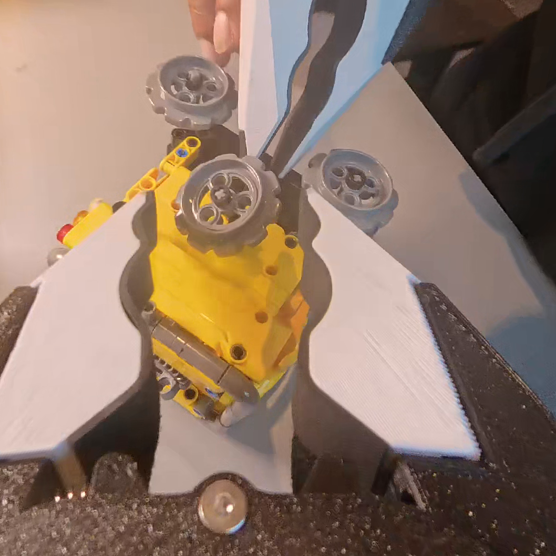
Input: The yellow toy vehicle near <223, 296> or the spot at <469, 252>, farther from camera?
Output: spot at <469, 252>
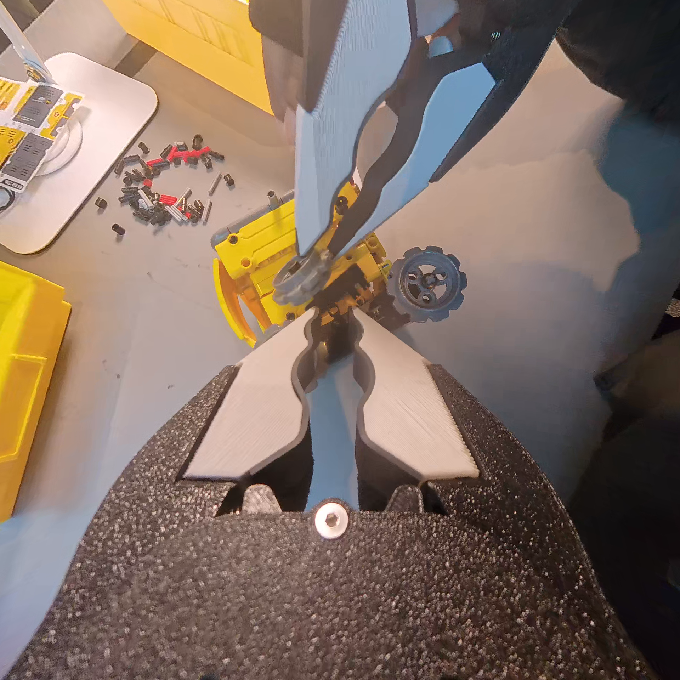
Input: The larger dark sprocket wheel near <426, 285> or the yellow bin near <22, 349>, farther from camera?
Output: yellow bin
